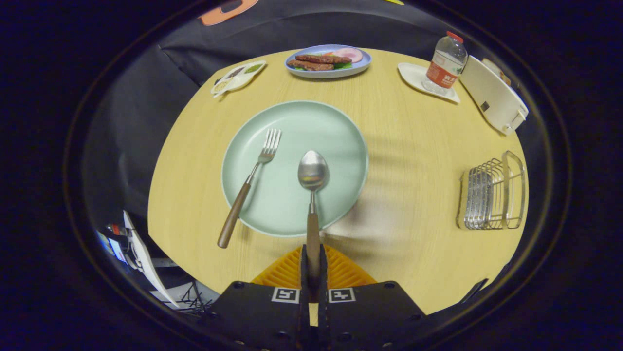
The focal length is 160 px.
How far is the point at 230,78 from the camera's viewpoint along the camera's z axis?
313 millimetres

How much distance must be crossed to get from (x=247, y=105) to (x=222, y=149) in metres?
0.127

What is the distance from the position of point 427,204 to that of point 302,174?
172 millimetres

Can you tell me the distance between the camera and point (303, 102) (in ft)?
0.679

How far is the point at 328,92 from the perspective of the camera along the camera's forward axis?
0.834 feet

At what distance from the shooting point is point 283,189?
20.3 centimetres

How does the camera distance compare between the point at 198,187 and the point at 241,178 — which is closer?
the point at 241,178

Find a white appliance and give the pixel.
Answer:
(494, 95)

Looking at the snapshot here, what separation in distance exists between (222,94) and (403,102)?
45.4 centimetres

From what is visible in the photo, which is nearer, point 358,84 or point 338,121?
point 338,121

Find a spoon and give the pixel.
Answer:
(312, 171)

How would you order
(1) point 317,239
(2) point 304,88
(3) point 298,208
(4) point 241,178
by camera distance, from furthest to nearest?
(2) point 304,88 → (4) point 241,178 → (3) point 298,208 → (1) point 317,239

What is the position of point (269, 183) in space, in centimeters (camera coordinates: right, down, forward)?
(-6.4, 0.7, 20.9)

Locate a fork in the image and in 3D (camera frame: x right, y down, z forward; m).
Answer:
(241, 198), at (-0.092, 0.028, 0.177)

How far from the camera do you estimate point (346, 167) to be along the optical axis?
0.193 m

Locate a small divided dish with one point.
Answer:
(238,76)

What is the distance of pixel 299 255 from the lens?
11.7 cm

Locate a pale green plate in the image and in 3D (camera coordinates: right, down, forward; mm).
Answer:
(336, 146), at (27, -49, 205)

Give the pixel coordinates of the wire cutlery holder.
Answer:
(492, 192)

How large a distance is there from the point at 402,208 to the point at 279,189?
163 millimetres

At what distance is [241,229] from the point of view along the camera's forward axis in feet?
0.662

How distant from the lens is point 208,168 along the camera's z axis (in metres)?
0.246
